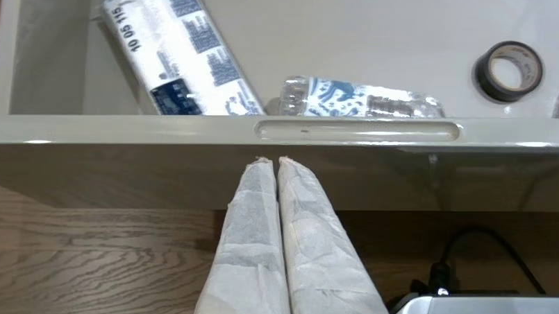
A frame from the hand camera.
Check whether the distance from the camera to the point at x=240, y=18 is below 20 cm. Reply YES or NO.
NO

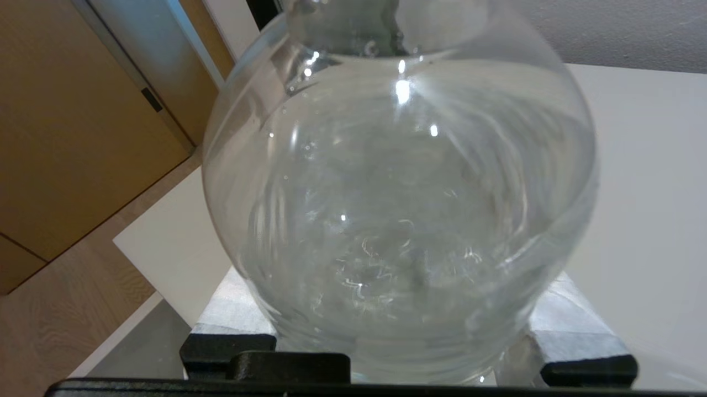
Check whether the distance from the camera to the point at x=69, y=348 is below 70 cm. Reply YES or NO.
NO

